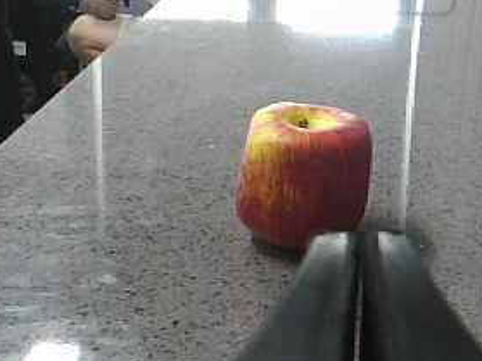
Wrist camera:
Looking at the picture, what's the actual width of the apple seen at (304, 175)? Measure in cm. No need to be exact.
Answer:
6 centimeters
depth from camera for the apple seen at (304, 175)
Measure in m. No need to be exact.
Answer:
0.40 meters
